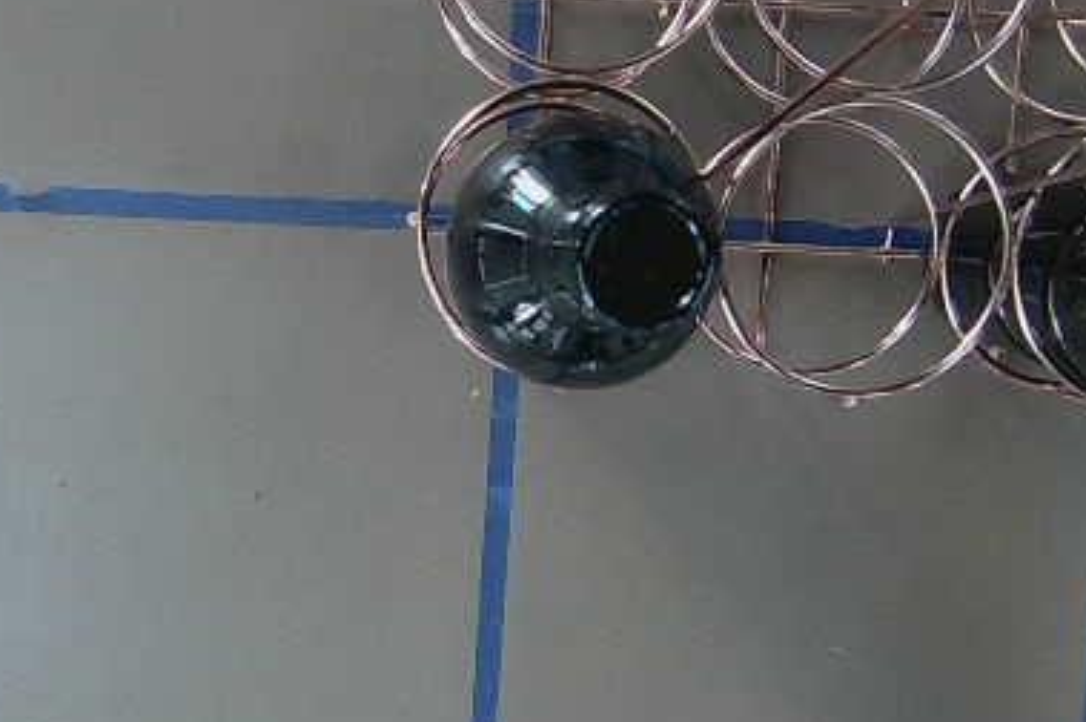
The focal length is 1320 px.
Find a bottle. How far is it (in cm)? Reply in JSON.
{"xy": [583, 230], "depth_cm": 24.7}
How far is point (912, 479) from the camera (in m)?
0.507
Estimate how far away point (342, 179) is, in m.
0.496
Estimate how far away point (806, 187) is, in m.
0.494
